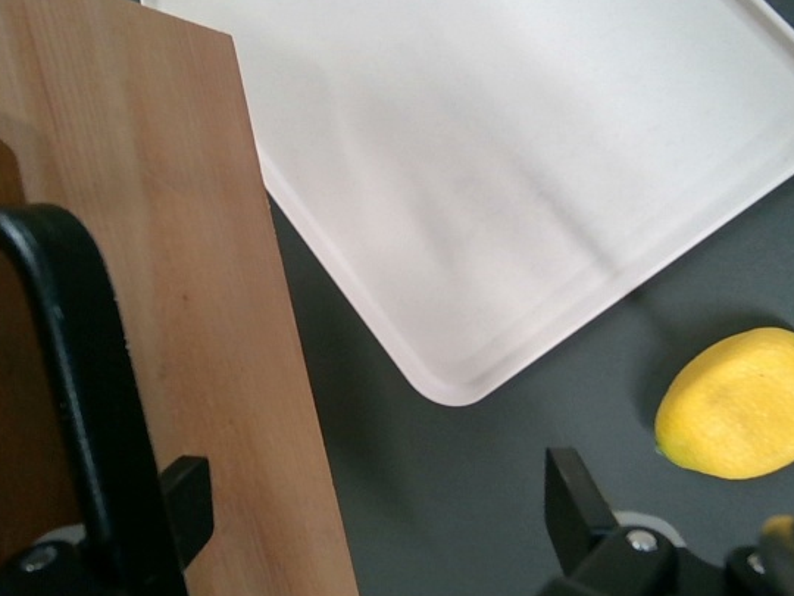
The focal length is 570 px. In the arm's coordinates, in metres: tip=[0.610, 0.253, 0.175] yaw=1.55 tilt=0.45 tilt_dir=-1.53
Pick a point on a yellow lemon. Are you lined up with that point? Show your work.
Yellow lemon: at (756, 401)
Going straight down, the gripper lands at: (538, 305)
Gap right in the image ≈ 0.107 m
Gap up in the image ≈ -0.027 m
Image right, in the arm's axes = (cos(yaw), sin(yaw)) = (cos(1.55), sin(1.55)) = (0.021, 1.000)
Image up, in the arm's axes = (-sin(yaw), cos(yaw)) = (-1.000, 0.021)
Move = gap right · image right + gap up · image up = 0.107 · (0.021, 1.000) + (-0.027) · (-1.000, 0.021) = (0.029, 0.106) m
New position = tip + move = (0.610, 0.253) + (0.029, 0.106) = (0.639, 0.359) m
Length of the move = √(0.029² + 0.106²) = 0.110 m
Lined up (within 0.02 m)? 0.110 ≥ 0.02, so no
